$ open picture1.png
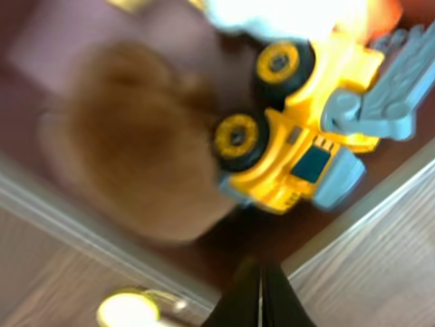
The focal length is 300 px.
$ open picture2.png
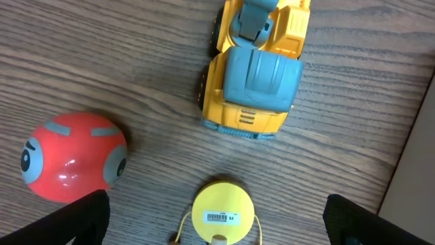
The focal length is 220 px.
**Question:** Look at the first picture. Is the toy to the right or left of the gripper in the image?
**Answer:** right

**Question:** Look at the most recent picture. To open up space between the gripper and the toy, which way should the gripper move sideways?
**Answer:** right

